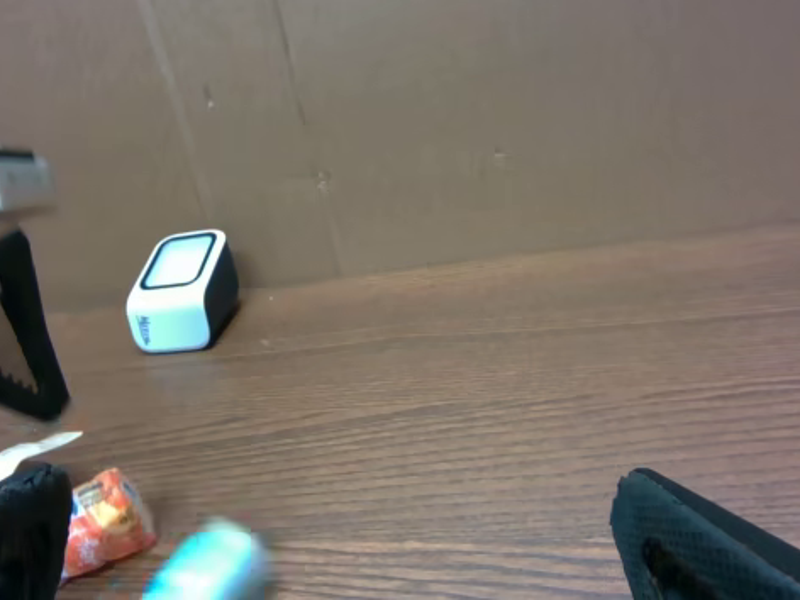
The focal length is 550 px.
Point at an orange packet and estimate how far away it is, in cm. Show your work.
Position in the image: (112, 531)
Endpoints: (81, 484), (111, 560)
Span in pixels = sqrt((111 - 81)^2 + (560 - 484)^2) = 82 px
Actual span: about 4.7 cm
Depth = focal length * actual span / span in pixels = 550 * 4.7 / 82 = 31.5 cm
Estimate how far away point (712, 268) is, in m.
0.50
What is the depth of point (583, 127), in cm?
54.7
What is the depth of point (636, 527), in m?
0.09
